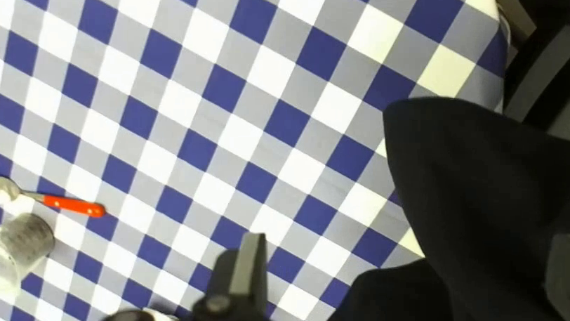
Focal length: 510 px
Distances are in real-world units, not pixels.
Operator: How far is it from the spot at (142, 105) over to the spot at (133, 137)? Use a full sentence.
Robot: The vector from the spot at (142, 105) to the spot at (133, 137) has a length of 4.7 centimeters.
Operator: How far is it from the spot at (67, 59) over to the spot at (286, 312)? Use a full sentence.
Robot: The vector from the spot at (67, 59) to the spot at (286, 312) has a length of 42.1 centimeters.
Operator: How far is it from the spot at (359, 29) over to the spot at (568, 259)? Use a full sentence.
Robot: The vector from the spot at (359, 29) to the spot at (568, 259) has a length of 41.1 centimeters.
